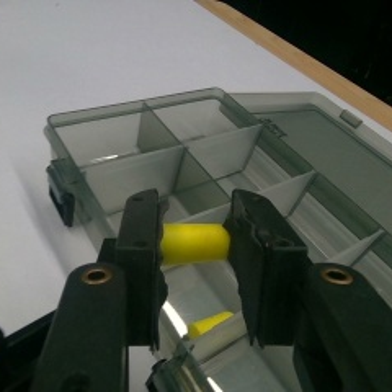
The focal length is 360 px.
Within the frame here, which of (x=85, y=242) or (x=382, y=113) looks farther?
(x=382, y=113)

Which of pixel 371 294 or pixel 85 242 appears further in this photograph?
pixel 85 242

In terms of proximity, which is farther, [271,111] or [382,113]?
[382,113]

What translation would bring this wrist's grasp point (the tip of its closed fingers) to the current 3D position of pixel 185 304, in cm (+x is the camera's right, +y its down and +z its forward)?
(-0.4, 4.7, 6.9)

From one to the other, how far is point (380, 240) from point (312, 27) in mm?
1410

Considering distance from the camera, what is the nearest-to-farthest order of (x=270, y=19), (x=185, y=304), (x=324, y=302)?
1. (x=324, y=302)
2. (x=185, y=304)
3. (x=270, y=19)

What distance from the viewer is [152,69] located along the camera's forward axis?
350mm

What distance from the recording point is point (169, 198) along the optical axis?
0.229 meters

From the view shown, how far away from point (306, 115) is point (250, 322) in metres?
0.290

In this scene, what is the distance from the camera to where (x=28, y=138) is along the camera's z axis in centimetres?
24.2

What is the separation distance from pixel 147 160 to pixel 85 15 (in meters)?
0.302

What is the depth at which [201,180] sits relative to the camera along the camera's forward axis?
20.0cm

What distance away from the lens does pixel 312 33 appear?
1.401 m

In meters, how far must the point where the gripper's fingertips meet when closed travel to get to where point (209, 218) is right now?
0.066

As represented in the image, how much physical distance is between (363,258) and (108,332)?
7.33 inches

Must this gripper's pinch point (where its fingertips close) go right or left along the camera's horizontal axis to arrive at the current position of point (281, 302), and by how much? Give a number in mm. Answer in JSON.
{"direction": "right", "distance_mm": 20}

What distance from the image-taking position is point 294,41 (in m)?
1.444

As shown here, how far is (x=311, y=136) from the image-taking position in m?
0.318

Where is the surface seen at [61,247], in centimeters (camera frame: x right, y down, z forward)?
(-7.4, 2.8, 18.7)

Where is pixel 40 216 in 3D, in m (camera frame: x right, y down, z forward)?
(-0.091, 0.012, 0.198)

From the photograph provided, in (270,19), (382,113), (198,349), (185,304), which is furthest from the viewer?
(270,19)

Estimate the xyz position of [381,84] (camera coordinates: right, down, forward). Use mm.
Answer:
(915, -556, 1845)

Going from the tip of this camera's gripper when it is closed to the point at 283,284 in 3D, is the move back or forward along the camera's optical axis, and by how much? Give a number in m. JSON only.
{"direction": "back", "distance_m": 0.034}

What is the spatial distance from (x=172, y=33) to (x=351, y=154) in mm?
250

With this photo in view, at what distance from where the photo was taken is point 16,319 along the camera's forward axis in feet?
0.511

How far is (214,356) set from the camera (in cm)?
16.7

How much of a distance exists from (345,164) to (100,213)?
221mm
